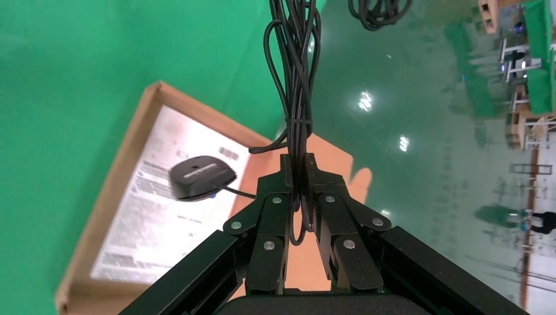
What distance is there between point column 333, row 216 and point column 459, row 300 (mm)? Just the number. 44
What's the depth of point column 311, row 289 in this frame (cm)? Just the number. 44.8
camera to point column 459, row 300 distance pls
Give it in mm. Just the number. 72
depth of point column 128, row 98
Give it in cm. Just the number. 32.4
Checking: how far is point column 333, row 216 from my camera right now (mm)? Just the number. 104
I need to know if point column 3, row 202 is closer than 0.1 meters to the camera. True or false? false
